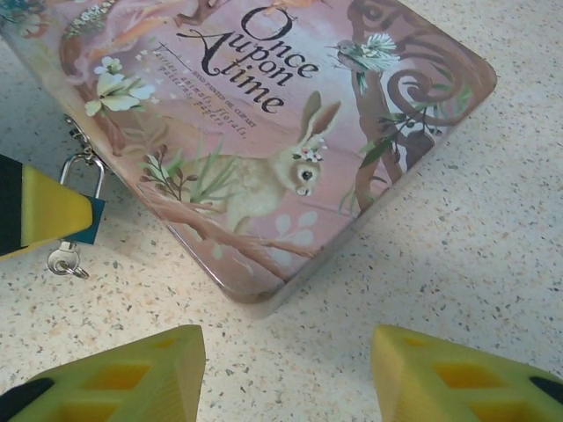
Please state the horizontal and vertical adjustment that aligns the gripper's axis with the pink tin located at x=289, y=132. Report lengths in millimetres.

right by 1, up by 36

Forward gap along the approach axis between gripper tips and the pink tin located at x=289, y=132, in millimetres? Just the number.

90

